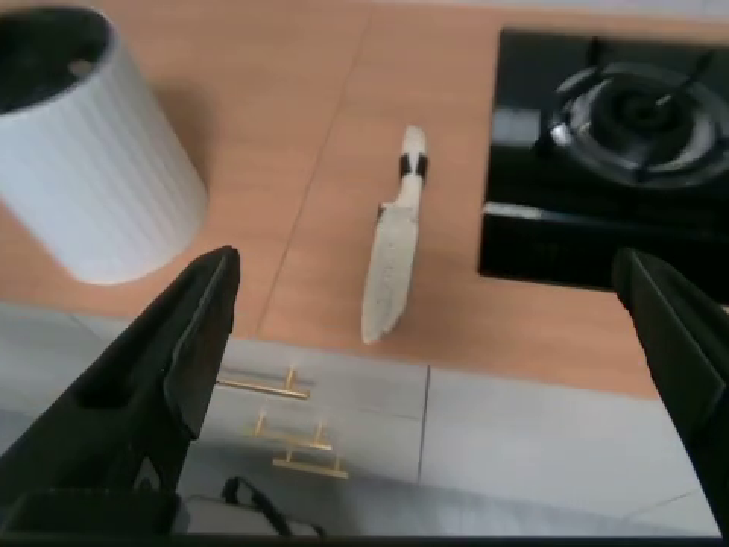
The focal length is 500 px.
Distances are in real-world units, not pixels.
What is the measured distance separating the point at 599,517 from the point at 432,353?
86.3cm

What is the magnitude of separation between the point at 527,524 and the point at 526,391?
30.18 inches

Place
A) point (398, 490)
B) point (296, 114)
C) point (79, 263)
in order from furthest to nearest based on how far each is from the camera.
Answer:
point (398, 490)
point (296, 114)
point (79, 263)

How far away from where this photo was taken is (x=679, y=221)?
493mm

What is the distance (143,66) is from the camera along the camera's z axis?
2.308ft

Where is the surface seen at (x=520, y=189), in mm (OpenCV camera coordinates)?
(170, -92, 532)

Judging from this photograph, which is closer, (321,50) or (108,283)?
(108,283)

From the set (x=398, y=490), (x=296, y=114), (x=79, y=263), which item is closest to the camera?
(x=79, y=263)

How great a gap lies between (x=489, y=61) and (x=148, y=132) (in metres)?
0.450

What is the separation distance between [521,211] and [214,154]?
0.361m

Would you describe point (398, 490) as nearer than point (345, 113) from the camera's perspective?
No

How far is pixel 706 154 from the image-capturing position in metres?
0.526

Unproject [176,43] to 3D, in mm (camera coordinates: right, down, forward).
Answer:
(-270, -333, 731)

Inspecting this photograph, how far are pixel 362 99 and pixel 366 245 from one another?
0.755ft

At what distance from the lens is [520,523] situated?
3.449 ft

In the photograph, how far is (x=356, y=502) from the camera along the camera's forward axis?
3.660 ft

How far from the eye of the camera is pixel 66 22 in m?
0.406

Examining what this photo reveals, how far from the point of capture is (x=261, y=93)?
0.655 metres

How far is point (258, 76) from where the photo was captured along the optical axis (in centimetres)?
67.4

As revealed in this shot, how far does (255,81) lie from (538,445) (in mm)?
615

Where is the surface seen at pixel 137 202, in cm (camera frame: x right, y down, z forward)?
(-19.9, -6.2, 44.8)

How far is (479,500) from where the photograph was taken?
1.082 meters

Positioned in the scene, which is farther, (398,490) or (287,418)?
(398,490)
